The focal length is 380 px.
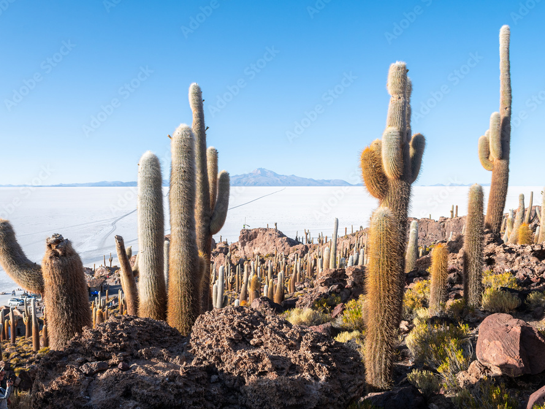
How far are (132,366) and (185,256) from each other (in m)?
2.91

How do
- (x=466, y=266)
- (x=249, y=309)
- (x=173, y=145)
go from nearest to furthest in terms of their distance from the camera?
(x=249, y=309), (x=173, y=145), (x=466, y=266)

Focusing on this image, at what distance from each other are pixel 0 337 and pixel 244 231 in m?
14.5

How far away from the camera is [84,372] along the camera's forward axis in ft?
9.30

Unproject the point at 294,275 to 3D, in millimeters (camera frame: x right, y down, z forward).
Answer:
(792, 2528, 13746)

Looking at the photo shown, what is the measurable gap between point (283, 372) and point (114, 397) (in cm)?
116

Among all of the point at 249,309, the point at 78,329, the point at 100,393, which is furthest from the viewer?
the point at 78,329

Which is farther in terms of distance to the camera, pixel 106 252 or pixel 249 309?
pixel 106 252

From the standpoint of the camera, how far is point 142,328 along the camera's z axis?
353 centimetres

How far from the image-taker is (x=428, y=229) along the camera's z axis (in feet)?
73.0

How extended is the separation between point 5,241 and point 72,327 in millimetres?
1768

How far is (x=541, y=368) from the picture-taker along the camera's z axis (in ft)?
13.7

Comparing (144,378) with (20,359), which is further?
(20,359)

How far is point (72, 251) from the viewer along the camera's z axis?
5.12 meters

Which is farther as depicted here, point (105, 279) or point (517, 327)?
point (105, 279)

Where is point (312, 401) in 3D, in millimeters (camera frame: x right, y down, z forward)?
(280, 1367, 2654)

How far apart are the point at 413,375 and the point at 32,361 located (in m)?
7.03

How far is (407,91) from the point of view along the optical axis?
25.2 feet

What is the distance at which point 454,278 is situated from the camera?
8.92 meters

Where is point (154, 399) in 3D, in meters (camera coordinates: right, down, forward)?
(-0.75, 1.24, 2.46)

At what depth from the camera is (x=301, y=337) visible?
3281 mm

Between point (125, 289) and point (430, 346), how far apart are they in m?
4.97

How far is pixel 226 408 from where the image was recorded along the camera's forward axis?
8.63 feet
